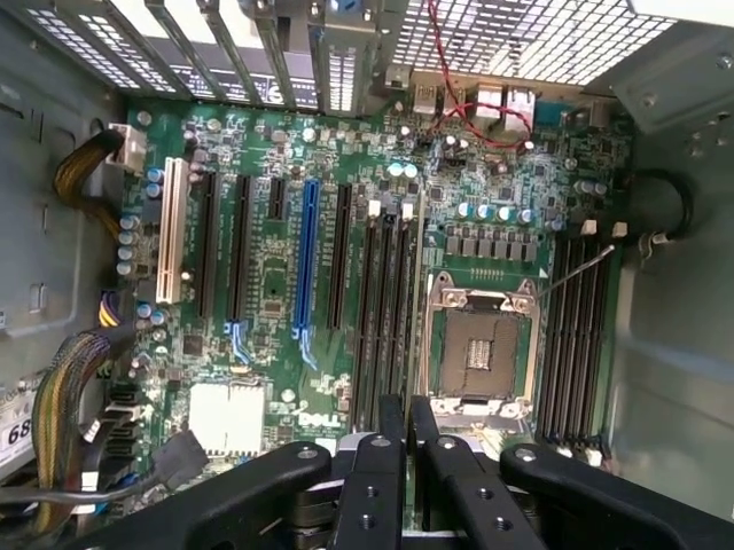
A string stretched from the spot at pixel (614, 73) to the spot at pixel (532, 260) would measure 11 cm.
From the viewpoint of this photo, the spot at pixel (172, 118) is 27 cm away.
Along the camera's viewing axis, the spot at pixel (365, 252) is 28 cm out.
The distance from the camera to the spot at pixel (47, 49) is 21 cm.
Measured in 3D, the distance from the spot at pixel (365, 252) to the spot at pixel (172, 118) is 14 cm.
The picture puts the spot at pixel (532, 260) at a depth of 29 cm.
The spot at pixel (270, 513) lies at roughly 9 cm from the camera.
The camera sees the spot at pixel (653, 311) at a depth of 27 cm.
